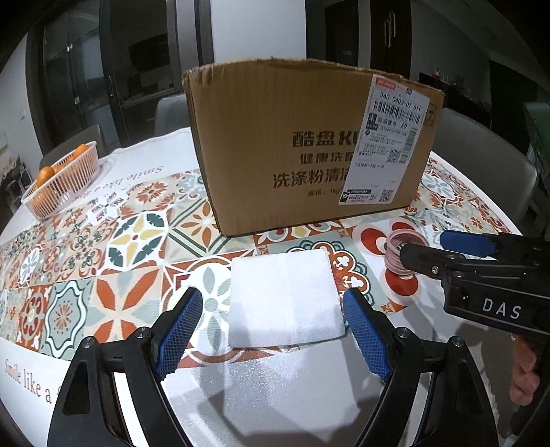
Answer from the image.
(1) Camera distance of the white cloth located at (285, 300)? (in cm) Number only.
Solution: 14.8
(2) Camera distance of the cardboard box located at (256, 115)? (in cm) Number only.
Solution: 12.2
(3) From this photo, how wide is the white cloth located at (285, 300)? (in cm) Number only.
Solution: 8.1
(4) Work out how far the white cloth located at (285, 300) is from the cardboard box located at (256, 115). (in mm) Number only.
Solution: 129
